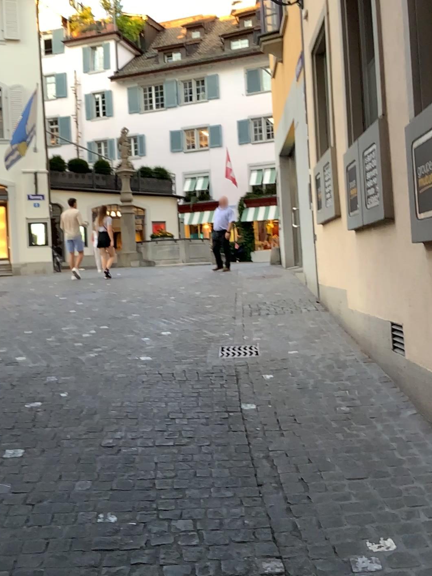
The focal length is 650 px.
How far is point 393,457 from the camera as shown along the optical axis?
3.45m

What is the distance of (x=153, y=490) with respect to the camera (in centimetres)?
318

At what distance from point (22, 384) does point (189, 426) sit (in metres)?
1.56

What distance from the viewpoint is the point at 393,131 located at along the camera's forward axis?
4.08 m

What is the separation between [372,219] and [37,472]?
9.72ft

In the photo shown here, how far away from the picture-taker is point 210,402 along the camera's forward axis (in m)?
4.53

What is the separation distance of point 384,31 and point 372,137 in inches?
36.1

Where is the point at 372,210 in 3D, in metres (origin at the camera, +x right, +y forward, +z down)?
(1.17, 4.87, -0.58)

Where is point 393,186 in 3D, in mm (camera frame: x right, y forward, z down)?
(1151, 4212, -659)

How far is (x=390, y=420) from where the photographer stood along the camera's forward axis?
4.00 metres

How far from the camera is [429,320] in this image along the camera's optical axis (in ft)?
12.3

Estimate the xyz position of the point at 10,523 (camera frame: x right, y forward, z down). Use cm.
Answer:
(-89, 285, 102)

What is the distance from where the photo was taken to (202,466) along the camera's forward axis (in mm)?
3468

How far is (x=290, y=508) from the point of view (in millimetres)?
2962

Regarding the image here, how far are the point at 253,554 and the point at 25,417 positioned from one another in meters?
2.10

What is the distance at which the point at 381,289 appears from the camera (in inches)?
193
